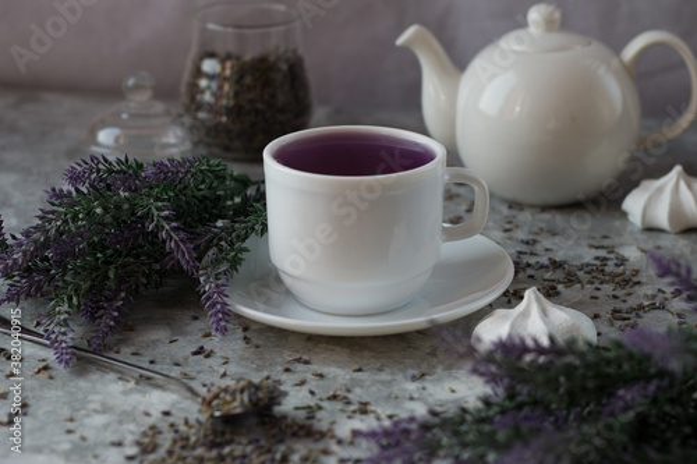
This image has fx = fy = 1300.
Prompt: What's the overall length of the white saucer at (428, 308)?
Response: It's 13.8 cm long.

Prompt: Who's closer to the camera, the glass lid at (138, 126) or the white ceramic cup at (361, 215)?
Response: That's the white ceramic cup.

Prompt: What's the overall length of the meringue cookie at (534, 323)?
Response: Roughly 5.5 cm.

Prompt: what is distance between the glass lid at (138, 126) and the white ceramic cup at (361, 215)
Response: Just about 32.4 cm.

Prompt: Test: the white ceramic cup at (361, 215) width greater than 6 cm?
Response: Yes

Prompt: How wide does the hand have to open to take the glass lid at (138, 126)?
Response: Maybe 6.4 cm.

